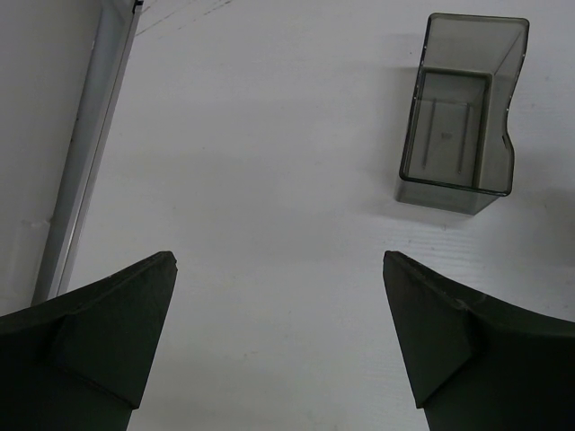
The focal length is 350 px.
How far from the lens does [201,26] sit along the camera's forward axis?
0.425 meters

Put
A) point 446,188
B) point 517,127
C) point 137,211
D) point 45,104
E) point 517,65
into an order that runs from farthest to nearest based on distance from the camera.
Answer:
point 45,104
point 137,211
point 517,127
point 517,65
point 446,188

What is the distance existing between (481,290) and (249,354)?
0.208m

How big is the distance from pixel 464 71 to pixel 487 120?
0.194 ft

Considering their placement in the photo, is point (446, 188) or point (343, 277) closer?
point (446, 188)

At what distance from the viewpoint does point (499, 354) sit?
0.068 m

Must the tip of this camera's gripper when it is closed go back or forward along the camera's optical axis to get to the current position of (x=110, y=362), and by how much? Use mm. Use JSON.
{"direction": "back", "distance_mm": 50}

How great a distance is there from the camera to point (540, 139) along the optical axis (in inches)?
12.69

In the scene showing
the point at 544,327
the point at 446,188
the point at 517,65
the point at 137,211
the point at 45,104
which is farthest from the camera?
the point at 45,104

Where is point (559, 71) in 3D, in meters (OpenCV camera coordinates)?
(0.261, -0.145, 0.337)

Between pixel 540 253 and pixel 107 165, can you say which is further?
pixel 107 165

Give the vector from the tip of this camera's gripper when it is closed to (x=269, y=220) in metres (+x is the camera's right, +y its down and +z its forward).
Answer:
(-0.015, -0.016, 0.194)

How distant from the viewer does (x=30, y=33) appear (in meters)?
0.415

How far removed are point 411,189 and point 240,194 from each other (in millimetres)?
165

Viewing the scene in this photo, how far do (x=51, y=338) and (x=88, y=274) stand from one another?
1.071ft

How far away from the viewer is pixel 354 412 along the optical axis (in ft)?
0.938

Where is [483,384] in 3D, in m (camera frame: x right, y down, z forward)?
(0.041, 0.034, 0.073)

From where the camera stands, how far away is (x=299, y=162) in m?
0.355

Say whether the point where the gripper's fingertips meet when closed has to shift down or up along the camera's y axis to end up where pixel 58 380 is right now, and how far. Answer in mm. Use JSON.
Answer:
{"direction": "down", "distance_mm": 19}

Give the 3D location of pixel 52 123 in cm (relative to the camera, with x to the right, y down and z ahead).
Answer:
(-30.8, -12.6, 45.1)

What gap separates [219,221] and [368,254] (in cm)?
14.8

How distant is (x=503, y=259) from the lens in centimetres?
29.9

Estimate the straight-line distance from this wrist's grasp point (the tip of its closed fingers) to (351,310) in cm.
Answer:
18.1

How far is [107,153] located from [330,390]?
341 mm

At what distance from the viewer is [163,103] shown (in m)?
0.403

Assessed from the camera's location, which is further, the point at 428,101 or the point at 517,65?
the point at 428,101

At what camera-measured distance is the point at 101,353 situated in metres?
0.095
